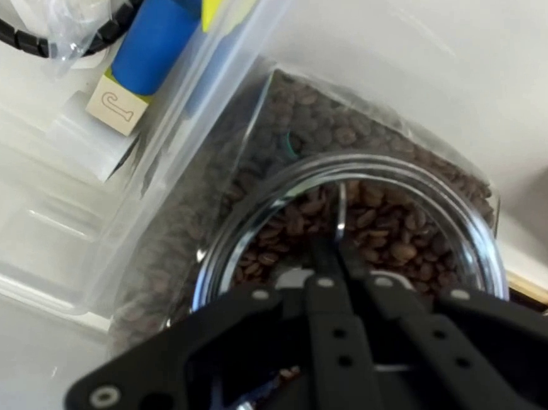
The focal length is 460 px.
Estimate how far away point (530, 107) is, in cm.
26.2
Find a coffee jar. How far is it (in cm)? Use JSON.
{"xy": [351, 166], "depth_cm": 17.3}
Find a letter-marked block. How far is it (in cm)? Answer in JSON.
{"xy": [118, 104], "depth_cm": 26.8}
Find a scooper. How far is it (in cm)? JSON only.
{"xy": [342, 209], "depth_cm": 18.9}
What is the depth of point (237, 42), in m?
0.15
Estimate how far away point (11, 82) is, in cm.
30.9
